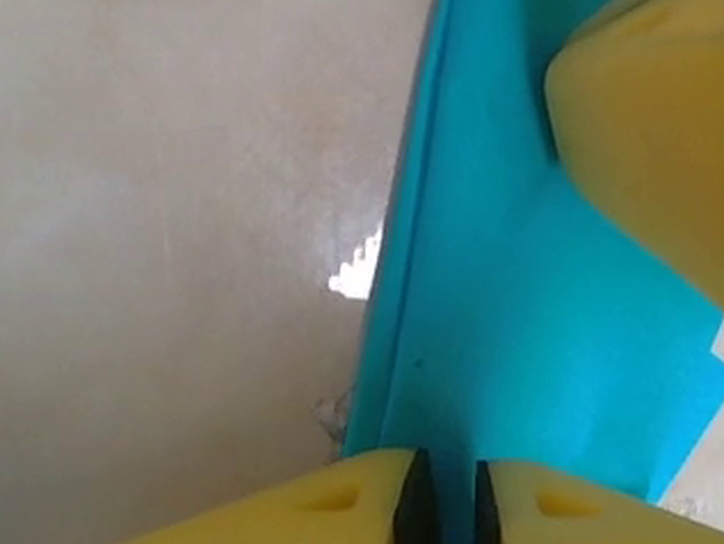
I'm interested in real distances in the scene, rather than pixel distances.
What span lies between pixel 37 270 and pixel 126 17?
0.023 m

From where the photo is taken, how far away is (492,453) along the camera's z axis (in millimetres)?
96

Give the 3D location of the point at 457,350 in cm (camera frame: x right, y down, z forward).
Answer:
(1.0, 0.8, 9.3)

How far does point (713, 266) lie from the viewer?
0.076m

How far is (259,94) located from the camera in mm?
82

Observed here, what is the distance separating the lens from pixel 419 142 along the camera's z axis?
89mm

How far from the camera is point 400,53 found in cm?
8.6

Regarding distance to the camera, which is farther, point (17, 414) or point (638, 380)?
point (638, 380)

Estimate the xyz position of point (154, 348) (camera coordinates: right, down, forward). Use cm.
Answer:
(-1.8, 0.7, 8.3)

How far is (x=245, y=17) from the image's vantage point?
0.080m

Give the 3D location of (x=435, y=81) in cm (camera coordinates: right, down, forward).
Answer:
(0.7, -1.9, 8.8)

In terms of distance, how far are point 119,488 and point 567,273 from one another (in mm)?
48

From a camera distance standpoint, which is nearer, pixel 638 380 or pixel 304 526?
pixel 304 526

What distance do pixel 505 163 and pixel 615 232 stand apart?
1.6 centimetres

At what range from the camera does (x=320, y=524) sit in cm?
7.7

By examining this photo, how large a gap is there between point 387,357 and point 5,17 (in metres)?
0.047

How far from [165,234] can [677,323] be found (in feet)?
0.191

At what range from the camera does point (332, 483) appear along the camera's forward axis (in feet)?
0.280

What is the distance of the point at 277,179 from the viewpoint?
84mm

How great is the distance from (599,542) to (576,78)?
4.1 cm
